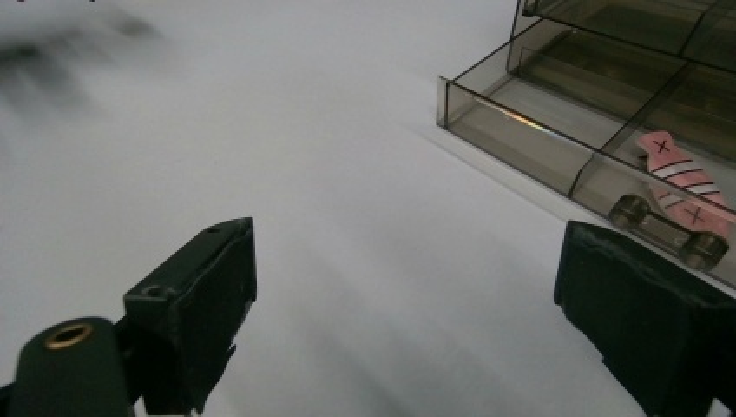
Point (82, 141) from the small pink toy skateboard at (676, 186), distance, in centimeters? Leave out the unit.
30.1

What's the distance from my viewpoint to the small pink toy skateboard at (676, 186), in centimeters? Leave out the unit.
12.9

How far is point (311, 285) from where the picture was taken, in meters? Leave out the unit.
0.151

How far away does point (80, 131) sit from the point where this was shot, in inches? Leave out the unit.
9.4

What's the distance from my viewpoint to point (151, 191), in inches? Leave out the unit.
7.7

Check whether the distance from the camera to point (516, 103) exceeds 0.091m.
yes

